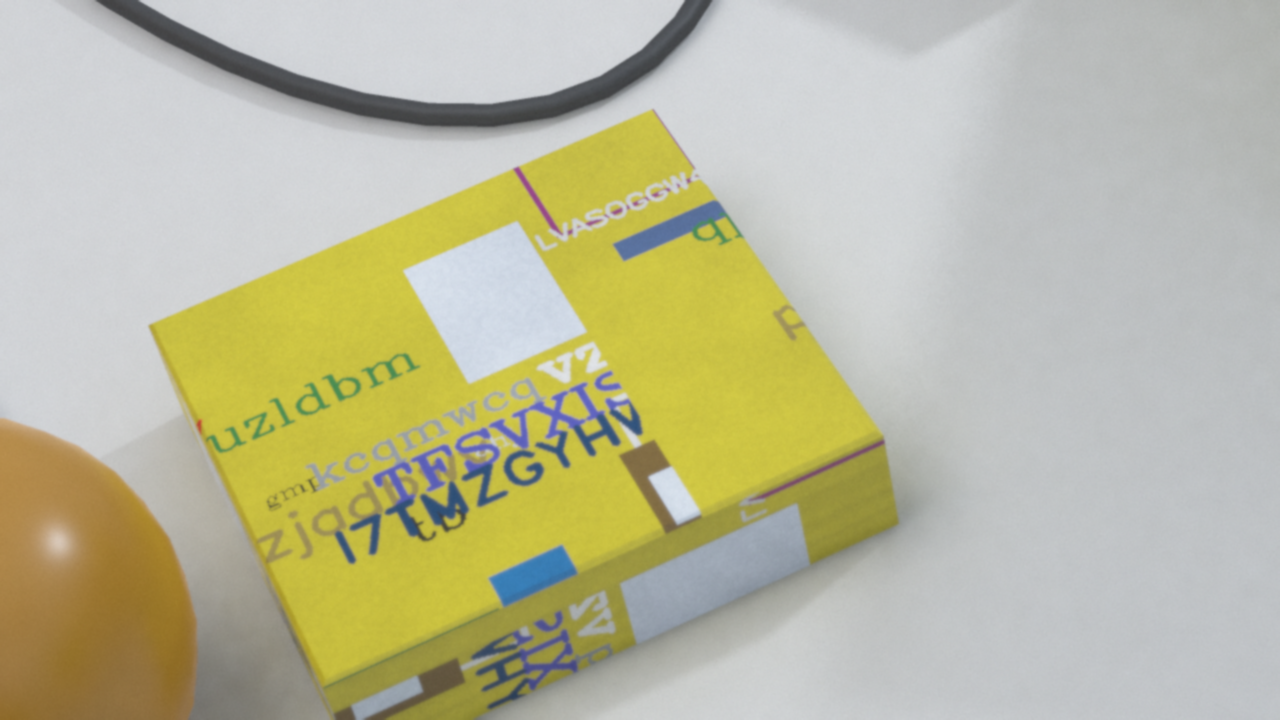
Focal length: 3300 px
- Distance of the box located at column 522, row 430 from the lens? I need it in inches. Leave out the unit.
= 19.5
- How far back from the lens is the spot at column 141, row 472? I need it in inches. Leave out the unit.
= 21.0
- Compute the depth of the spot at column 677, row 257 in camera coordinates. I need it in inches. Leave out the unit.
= 20.3
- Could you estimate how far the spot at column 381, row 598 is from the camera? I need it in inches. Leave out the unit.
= 18.8
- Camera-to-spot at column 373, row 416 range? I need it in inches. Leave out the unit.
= 19.8
